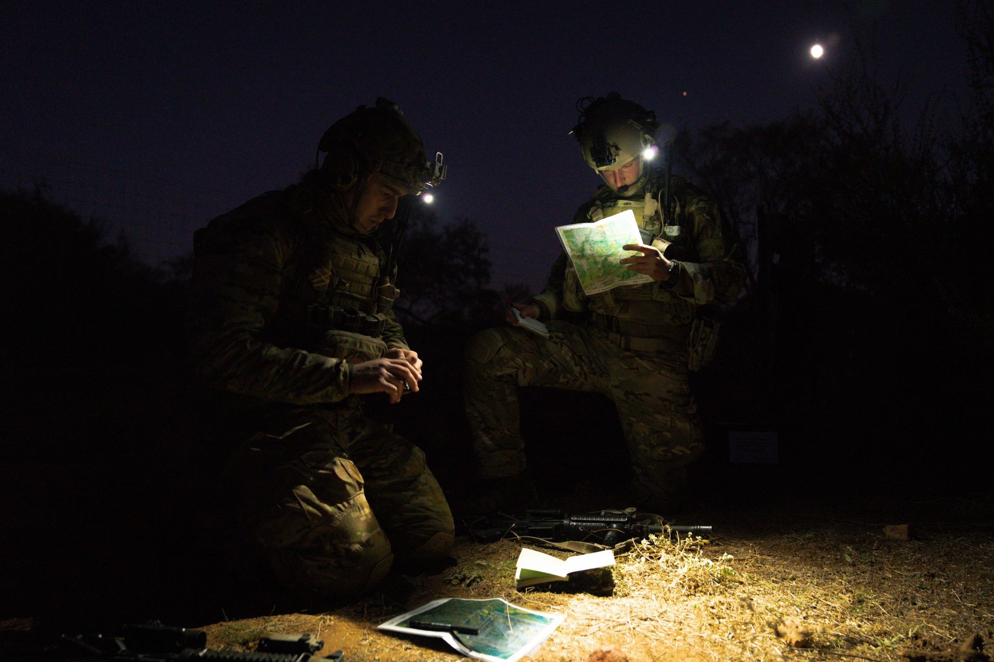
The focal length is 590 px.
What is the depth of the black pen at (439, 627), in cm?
214.3
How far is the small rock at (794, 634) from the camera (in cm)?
212.1
